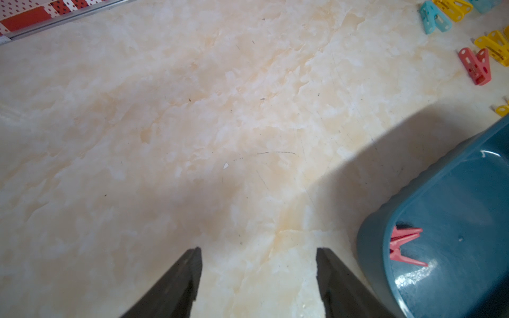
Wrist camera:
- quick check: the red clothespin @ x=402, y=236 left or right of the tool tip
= right
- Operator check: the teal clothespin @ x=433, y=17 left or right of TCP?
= right
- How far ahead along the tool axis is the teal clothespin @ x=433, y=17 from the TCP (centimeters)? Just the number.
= 27.5
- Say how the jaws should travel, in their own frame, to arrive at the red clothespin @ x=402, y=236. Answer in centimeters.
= right 15.1; down 6.6; forward 6.9
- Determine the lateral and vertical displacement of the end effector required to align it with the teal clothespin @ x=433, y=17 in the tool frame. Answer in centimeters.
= right 27.4; up 14.4
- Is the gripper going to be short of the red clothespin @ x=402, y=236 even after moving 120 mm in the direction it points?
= no
